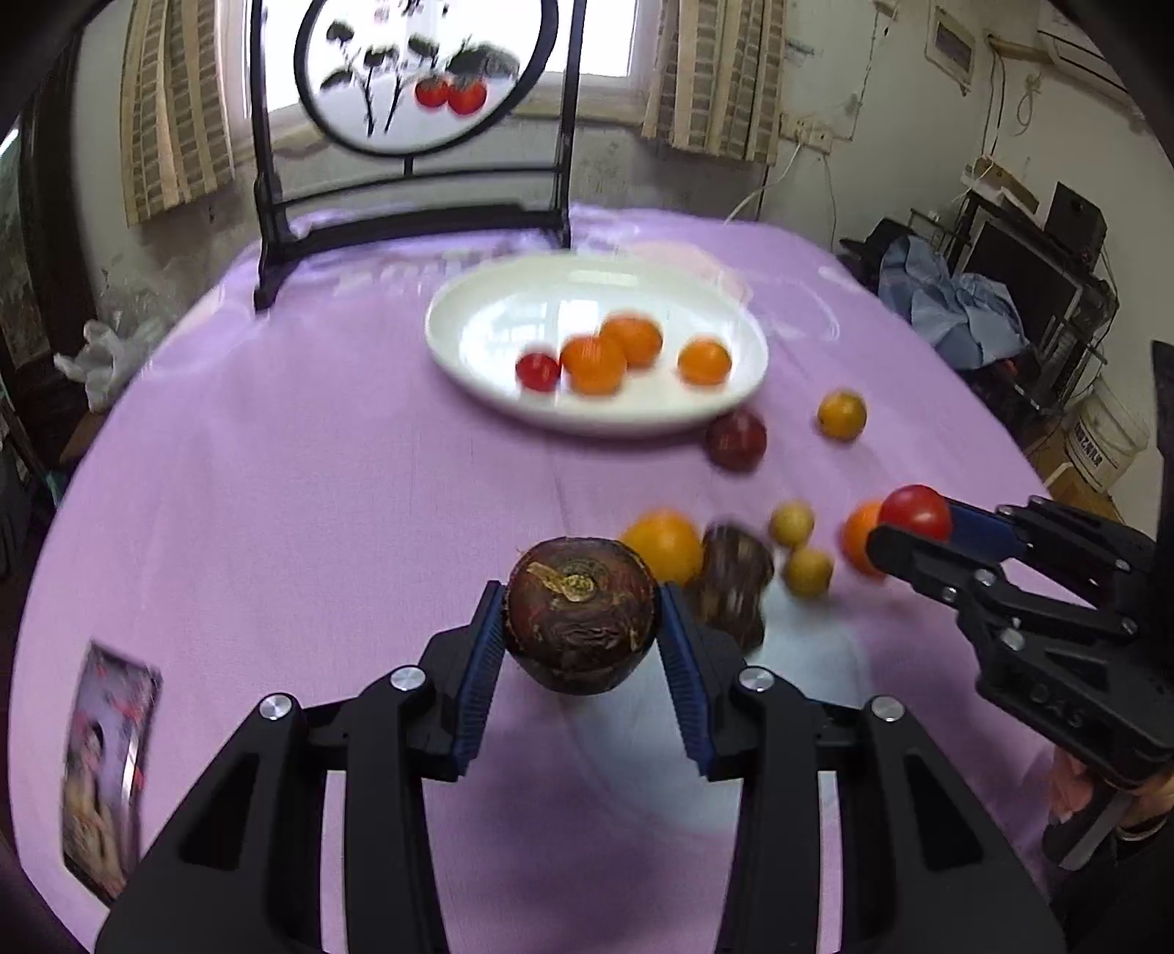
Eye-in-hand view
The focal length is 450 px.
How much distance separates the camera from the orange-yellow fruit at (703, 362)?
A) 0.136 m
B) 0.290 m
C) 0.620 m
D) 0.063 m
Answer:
B)
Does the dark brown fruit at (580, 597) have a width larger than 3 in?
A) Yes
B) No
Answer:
B)
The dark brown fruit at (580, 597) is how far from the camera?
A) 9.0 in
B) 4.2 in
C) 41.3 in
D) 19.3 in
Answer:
B)
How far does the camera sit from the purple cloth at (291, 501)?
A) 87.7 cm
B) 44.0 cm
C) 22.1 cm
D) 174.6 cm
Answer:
C)
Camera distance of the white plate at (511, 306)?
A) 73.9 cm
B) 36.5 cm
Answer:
B)
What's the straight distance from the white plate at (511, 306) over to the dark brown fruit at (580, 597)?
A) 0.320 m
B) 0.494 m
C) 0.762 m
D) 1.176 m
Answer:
A)
